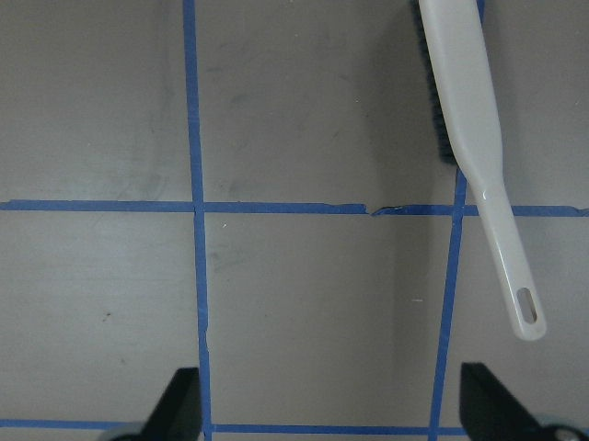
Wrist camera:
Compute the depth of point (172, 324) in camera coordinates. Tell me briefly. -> From the lens, point (172, 324) is about 42.2 cm away.
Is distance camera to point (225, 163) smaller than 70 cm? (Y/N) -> Y
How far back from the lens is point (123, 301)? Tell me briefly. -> The camera is separated from point (123, 301) by 41.7 cm.
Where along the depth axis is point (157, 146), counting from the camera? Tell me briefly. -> The distance from the camera to point (157, 146) is 38.0 cm.
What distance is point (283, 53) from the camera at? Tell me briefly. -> Point (283, 53) has a depth from the camera of 36.1 cm.
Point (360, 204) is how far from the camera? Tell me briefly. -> Point (360, 204) sits 39.2 cm from the camera.
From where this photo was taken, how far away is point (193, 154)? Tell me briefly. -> Point (193, 154) is at a depth of 38.2 cm.
